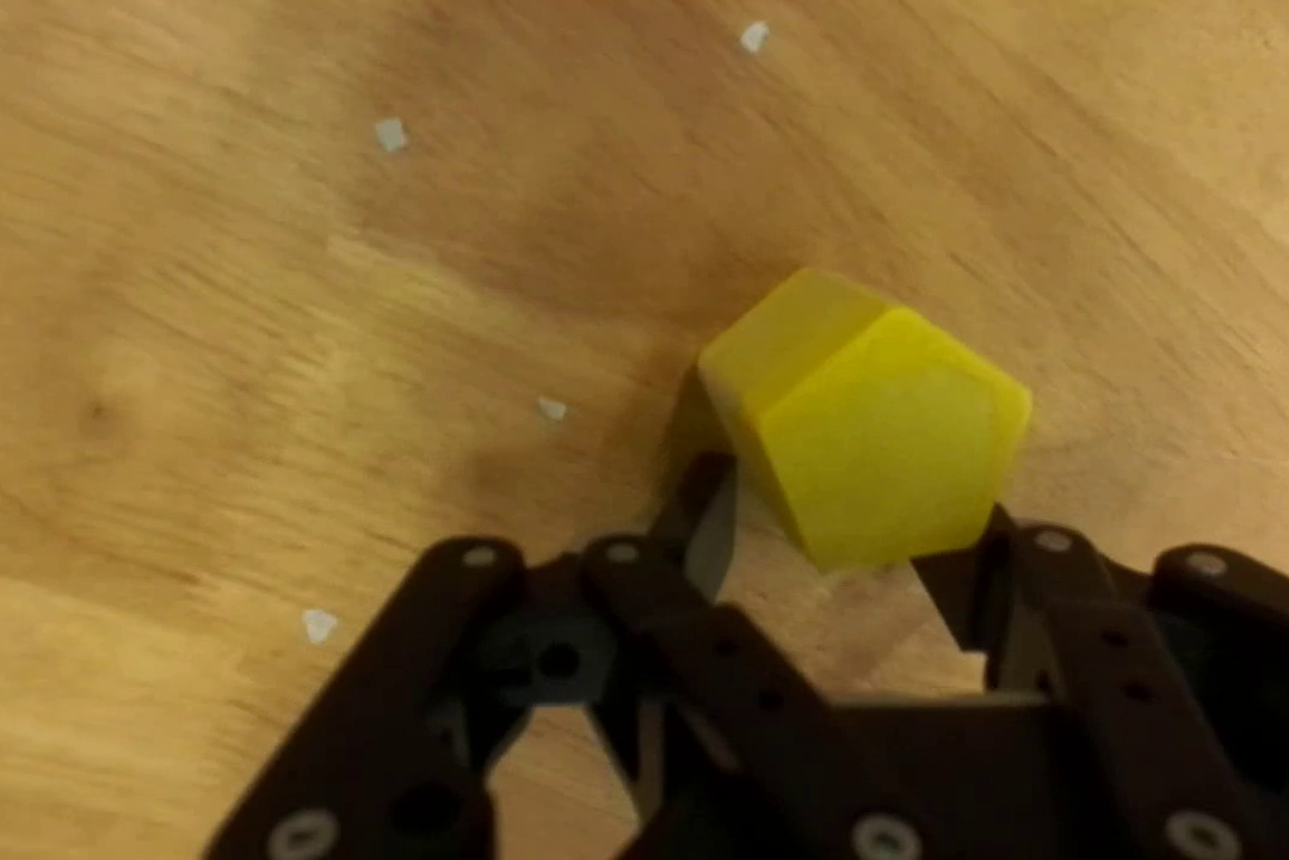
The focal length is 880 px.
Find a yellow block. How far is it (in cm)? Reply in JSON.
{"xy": [886, 442], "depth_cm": 12.6}
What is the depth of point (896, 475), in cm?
12.8
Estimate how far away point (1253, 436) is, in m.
0.19
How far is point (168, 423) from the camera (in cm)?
15.4
